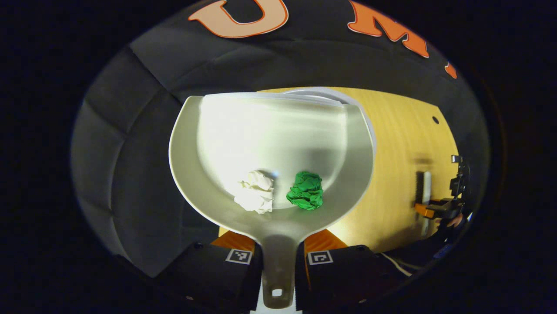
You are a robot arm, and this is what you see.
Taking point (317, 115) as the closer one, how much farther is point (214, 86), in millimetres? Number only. 149
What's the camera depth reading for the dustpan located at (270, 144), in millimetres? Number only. 156
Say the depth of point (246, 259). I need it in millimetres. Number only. 61
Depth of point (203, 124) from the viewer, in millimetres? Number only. 151
